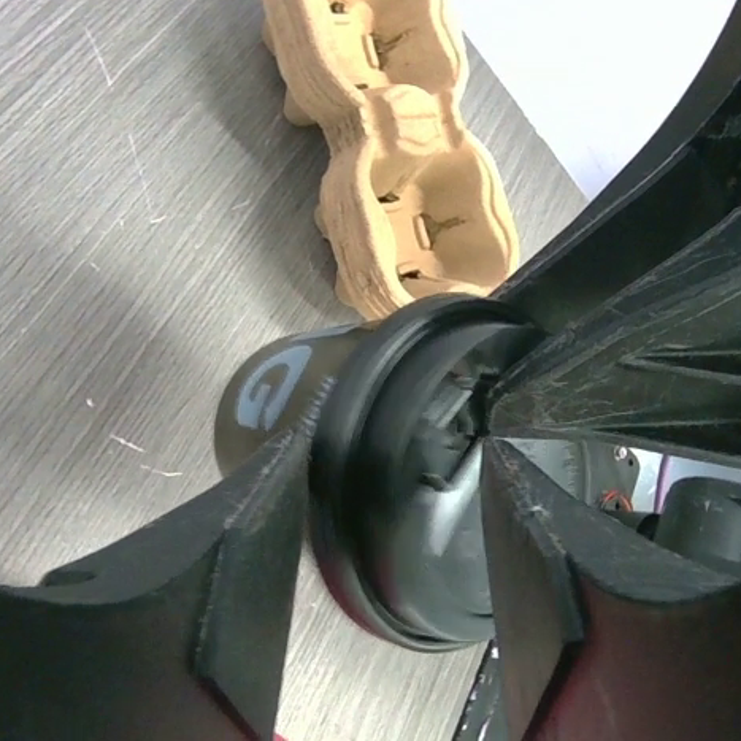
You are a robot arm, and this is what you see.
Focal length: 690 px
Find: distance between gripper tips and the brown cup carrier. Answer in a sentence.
I estimate 32 cm.
